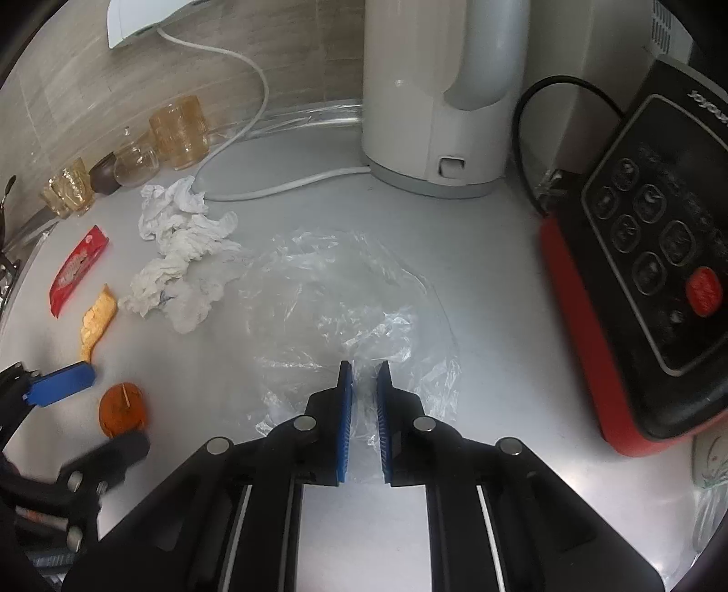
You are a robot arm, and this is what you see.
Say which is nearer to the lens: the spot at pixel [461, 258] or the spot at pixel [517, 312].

spot at pixel [517, 312]

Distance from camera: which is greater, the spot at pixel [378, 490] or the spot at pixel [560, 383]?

spot at pixel [560, 383]

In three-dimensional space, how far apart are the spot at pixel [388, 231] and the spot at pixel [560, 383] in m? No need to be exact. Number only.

0.16

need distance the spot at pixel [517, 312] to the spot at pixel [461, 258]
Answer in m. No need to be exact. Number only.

0.05

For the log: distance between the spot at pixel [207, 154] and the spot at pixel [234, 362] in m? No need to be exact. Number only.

0.31

